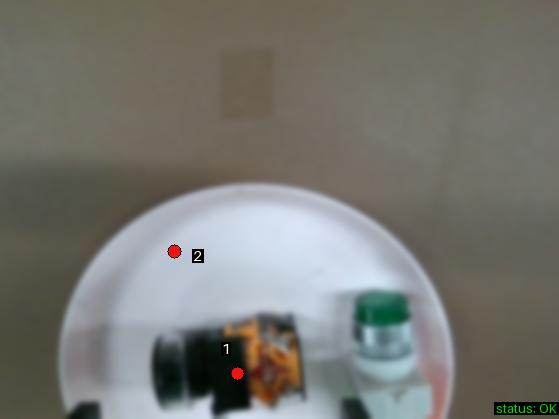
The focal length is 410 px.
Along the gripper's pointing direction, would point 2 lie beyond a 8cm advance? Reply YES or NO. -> NO
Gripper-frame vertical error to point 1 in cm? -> up: 1.0
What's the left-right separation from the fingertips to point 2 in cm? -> left: 2.6
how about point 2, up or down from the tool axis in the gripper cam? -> up
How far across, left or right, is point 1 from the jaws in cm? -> right: 0.5
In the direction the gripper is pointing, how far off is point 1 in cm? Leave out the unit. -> 1.4
